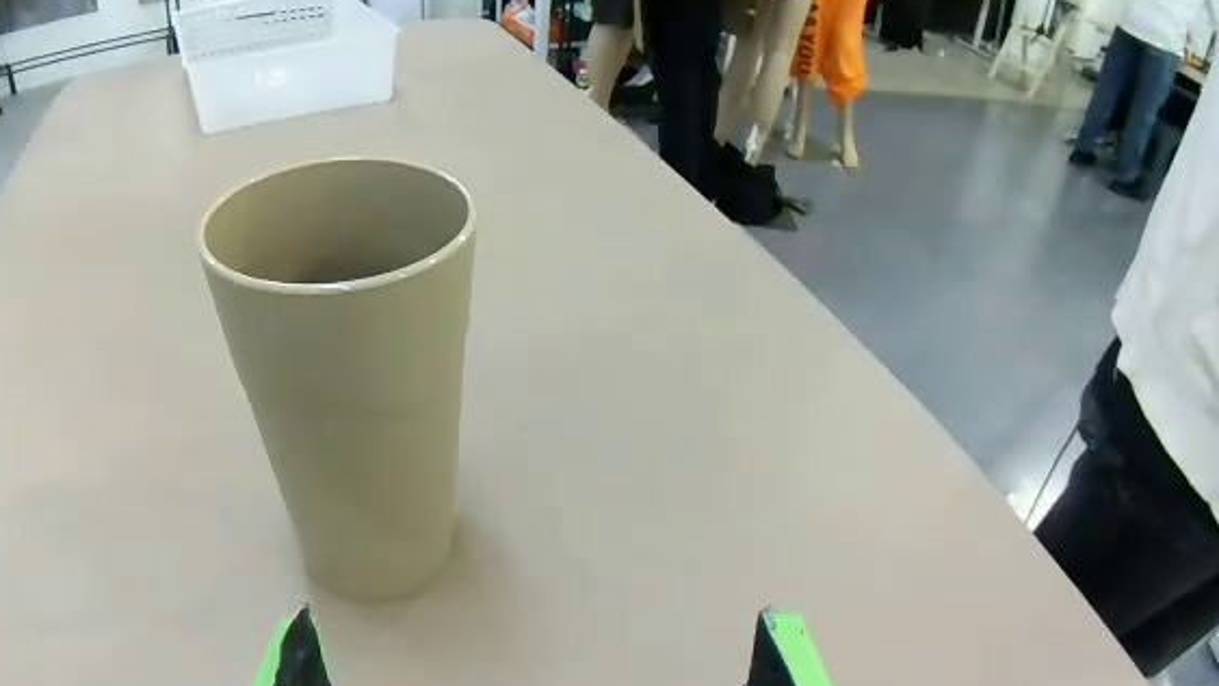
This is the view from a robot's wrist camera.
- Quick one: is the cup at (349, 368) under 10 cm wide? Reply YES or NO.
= YES
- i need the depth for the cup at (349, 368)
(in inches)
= 8.6
